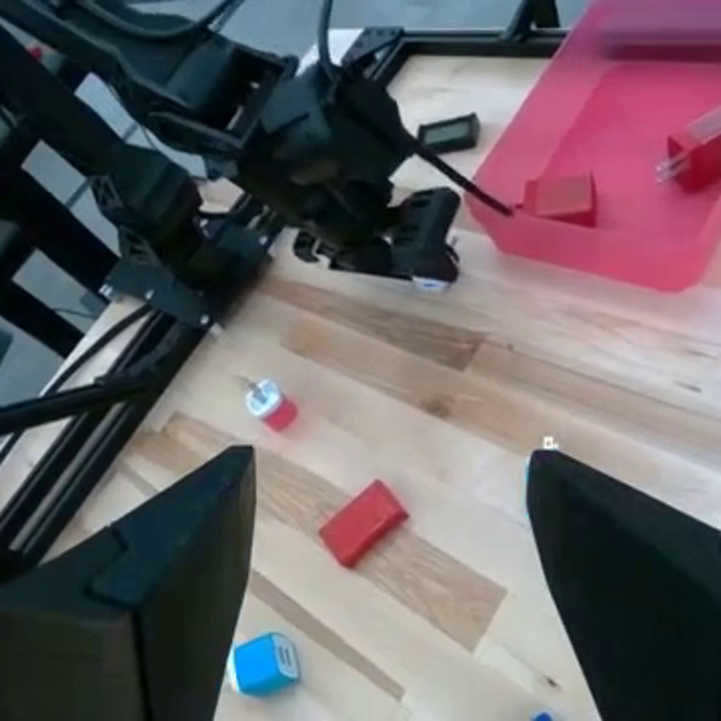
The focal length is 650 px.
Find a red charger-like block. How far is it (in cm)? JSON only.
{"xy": [557, 197], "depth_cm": 53.9}
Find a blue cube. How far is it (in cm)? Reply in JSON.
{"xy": [263, 669], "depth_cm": 44.4}
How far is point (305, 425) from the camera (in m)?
0.577
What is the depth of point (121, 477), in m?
0.650
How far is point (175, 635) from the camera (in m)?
0.069
